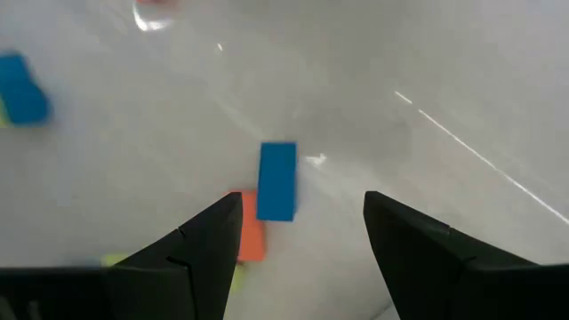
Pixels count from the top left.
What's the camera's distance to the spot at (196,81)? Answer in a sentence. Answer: From where the picture was taken, the spot at (196,81) is about 25.1cm away.
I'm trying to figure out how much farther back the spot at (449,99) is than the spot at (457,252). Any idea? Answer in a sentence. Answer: The spot at (449,99) sits deeper in the scene than the spot at (457,252), by 15.0cm.
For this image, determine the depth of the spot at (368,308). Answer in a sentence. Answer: The depth at the spot at (368,308) is 25.3cm.
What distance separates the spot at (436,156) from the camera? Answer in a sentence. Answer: The spot at (436,156) sits 22.2cm from the camera.
